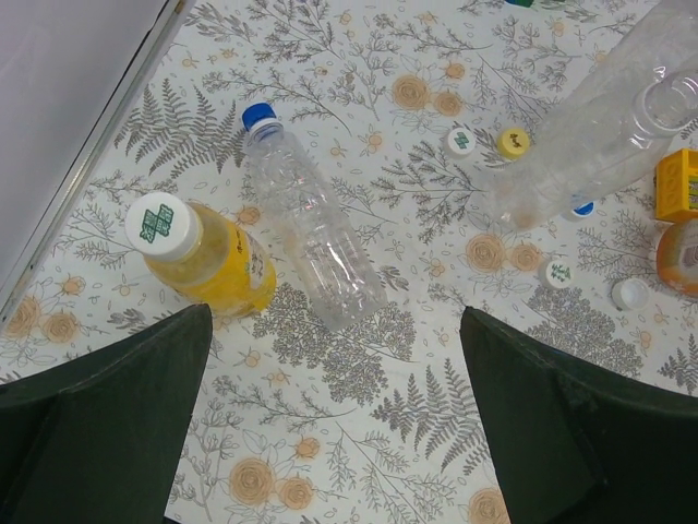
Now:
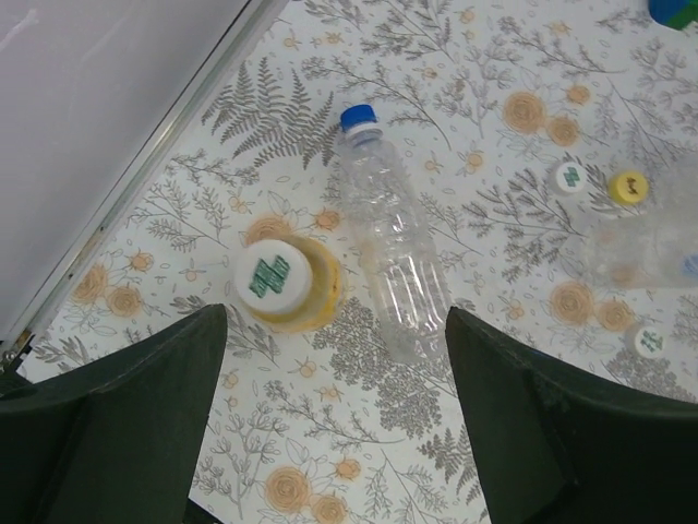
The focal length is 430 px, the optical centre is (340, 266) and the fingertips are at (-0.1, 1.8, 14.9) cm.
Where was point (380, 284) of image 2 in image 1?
[307, 266]
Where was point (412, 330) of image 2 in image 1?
[344, 302]
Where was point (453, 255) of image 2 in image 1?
[370, 228]
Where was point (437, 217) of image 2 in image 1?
[350, 196]
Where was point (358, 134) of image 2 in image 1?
[259, 130]
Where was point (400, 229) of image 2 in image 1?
[316, 212]
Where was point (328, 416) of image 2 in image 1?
[280, 400]
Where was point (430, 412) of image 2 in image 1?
[375, 377]
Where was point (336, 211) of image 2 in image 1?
[255, 206]
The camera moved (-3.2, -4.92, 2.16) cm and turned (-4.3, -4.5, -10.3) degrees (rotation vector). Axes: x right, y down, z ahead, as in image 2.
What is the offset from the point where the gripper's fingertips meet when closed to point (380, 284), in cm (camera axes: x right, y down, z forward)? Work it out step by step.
Match in image 1: (307, 266)
Lens distortion: small
With the camera's turn undone = (307, 266) rotated by (4.3, 4.5, 10.3) degrees = (344, 231)
Parallax in y = 231 - 284 = -53 px
Pixels from centre = 231 - 266 = -35 px
Depth = (focal length * move down - pixels from centre * move ahead) / parallax = (430 * (-4.92) - (-35) * 2.16) / (-53) = (-2115.6 - (-75.6)) / (-53) = -2040 / (-53) = 38.5 cm
Right of the camera = (x - centre x) * depth / focal length = (380 - 340) * 38.5 / 430 = 3.6 cm
Down from the camera = (y - centre y) * depth / focal length = (284 - 266) * 38.5 / 430 = 1.6 cm
From the fingertips = (right, down, depth) - fingertips = (3.6, 1.6, 38.5) - (-0.1, 1.8, 14.9) = (3.7, -0.2, 23.6) cm
Would the fingertips close on that exact spot? no
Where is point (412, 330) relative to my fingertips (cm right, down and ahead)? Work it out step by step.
Match in image 1: (344, 302)
Lens distortion: small
With the camera's turn undone = (344, 302) rotated by (4.3, 4.5, 10.3) degrees = (374, 273)
Parallax in y = 273 - 330 = -57 px
Pixels from centre = 273 - 266 = 7 px
Depth = (focal length * move down - pixels from centre * move ahead) / parallax = (430 * (-4.92) - 7 * 2.16) / (-57) = (-2115.6 - 15.12) / (-57) = -2130.72 / (-57) = 37.4 cm
Right of the camera = (x - centre x) * depth / focal length = (412 - 340) * 37.4 / 430 = 6.3 cm
Down from the camera = (y - centre y) * depth / focal length = (330 - 266) * 37.4 / 430 = 5.6 cm
From the fingertips = (right, down, depth) - fingertips = (6.3, 5.6, 37.4) - (-0.1, 1.8, 14.9) = (6.4, 3.8, 22.5) cm
Would the fingertips close on that exact spot? no
